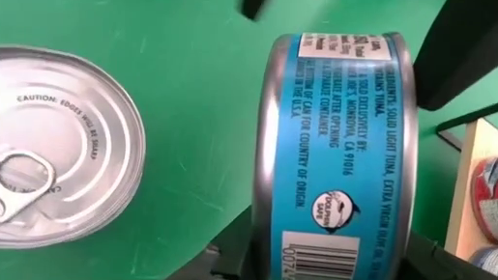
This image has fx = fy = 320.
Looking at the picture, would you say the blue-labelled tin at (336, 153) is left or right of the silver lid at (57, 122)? right
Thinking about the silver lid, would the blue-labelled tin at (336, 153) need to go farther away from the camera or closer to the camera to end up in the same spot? farther
